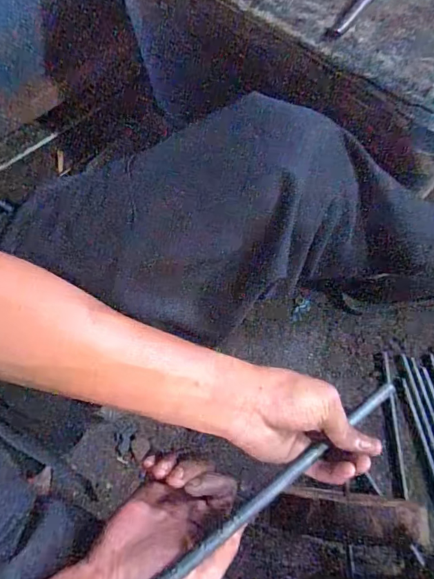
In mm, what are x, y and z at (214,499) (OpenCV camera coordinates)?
(-2, 172, 352)

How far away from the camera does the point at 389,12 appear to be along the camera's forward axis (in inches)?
15.32

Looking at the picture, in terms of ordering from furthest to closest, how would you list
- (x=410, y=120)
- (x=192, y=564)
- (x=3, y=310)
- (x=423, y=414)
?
1. (x=423, y=414)
2. (x=410, y=120)
3. (x=192, y=564)
4. (x=3, y=310)

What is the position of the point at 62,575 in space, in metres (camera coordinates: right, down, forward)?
(-0.112, 0.207, 0.314)

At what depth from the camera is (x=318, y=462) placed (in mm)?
346

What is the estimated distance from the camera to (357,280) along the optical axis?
25.32 inches

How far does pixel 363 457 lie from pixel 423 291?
39.3cm

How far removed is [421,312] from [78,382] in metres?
0.543

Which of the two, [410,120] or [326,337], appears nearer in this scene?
[410,120]

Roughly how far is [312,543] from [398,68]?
0.459 metres

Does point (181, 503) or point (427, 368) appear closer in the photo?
point (181, 503)

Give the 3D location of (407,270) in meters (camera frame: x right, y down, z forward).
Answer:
(0.287, -0.030, 0.625)

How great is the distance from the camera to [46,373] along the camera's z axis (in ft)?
0.935

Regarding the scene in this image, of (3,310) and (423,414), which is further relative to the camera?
(423,414)

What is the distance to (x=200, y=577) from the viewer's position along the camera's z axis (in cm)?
30.5

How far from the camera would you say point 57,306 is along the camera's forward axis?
0.935 feet

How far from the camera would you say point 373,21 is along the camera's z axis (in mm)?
385

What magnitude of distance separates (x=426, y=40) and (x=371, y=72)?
0.227ft

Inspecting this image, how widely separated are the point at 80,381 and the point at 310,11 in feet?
1.311

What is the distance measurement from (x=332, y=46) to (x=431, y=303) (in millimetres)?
425

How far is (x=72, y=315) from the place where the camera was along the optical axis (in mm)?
288

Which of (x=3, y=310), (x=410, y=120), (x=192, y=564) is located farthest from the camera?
(x=410, y=120)

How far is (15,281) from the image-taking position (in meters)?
0.278
